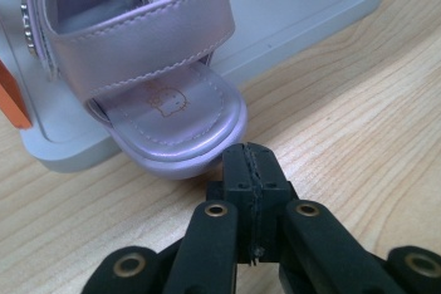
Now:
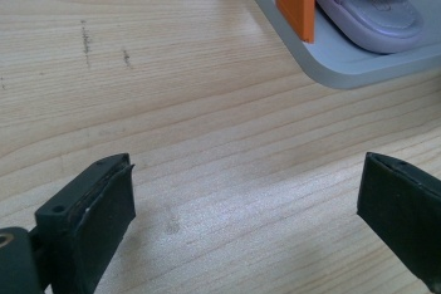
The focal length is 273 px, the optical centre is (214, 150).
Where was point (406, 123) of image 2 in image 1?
[155, 195]
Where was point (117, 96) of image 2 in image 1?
out of view
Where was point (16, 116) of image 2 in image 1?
out of view
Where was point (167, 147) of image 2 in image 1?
out of view
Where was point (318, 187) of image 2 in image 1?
out of view
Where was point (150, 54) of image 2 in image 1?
out of view
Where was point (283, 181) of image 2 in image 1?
out of view
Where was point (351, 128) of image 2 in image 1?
[77, 227]
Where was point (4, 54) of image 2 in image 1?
out of view
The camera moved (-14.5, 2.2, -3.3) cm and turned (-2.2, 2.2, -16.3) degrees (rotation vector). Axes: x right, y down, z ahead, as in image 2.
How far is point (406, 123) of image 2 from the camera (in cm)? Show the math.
In image 1: (155, 195)
Lens distortion: small
Without the rotation = (155, 195) rotated by (2.2, -2.2, 16.3) degrees = (135, 165)
Shift in x = 135 − 406 = -271 px
Pixels from centre = 135 − 214 = -79 px
Depth = (focal length × move right − pixels from centre × move ahead) ÷ shift = (273 × (-14.5) − (-79) × (-3.3)) ÷ (-271) = (-3958.5 − 260.7) ÷ (-271) = -4219.2 ÷ (-271) = 15.6 cm
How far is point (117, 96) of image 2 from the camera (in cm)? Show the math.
In image 1: out of view, so can't triangulate
Depth ≈ 14.2 cm
